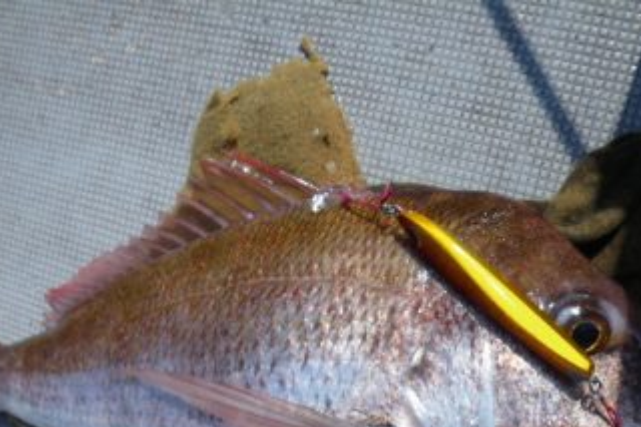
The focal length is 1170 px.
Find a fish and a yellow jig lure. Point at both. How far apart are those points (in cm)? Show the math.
Fish: pixel (327, 377), depth ≈ 62.3 cm
Yellow jig lure: pixel (495, 295), depth ≈ 58.6 cm
Offset across the image ≈ 9.4 cm
Depth offset = 62.3 − 58.6 = 3.7 cm
Total distance = √(offset across the image² + depth offset²) = √(9.4² + 3.7²) = 10.1 cm
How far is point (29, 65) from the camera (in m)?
0.886
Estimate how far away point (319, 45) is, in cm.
80.4
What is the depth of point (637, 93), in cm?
73.9
